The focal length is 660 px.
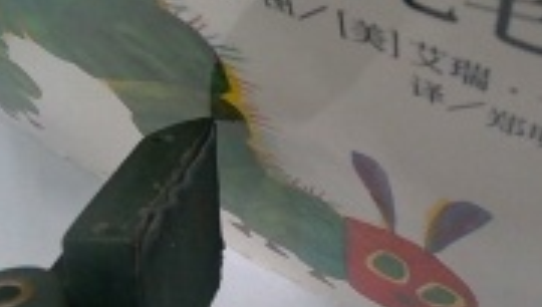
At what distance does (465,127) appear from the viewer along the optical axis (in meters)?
0.063

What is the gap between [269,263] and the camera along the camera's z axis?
16.1cm

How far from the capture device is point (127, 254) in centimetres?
7.1

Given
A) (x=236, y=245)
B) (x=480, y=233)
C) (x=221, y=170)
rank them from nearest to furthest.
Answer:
1. (x=480, y=233)
2. (x=221, y=170)
3. (x=236, y=245)

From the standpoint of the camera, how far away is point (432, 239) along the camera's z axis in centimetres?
8.5

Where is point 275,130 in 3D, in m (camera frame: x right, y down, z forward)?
(0.001, -0.003, 0.087)

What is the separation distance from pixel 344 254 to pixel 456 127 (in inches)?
2.09

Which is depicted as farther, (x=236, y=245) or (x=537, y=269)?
(x=236, y=245)

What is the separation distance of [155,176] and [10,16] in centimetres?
5.7

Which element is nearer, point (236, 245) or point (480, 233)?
point (480, 233)

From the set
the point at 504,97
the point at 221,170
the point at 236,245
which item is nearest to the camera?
the point at 504,97

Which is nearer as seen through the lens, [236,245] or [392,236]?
[392,236]

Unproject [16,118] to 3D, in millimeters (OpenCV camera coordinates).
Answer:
(-71, -10, 194)

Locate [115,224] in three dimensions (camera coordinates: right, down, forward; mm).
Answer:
(-16, 8, 73)

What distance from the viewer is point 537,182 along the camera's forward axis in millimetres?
64

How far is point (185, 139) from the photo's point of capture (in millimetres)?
91

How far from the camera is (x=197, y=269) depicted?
88mm

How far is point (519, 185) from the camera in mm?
66

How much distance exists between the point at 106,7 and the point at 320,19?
0.121 feet

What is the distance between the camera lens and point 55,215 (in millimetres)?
184

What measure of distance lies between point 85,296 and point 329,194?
0.035 m
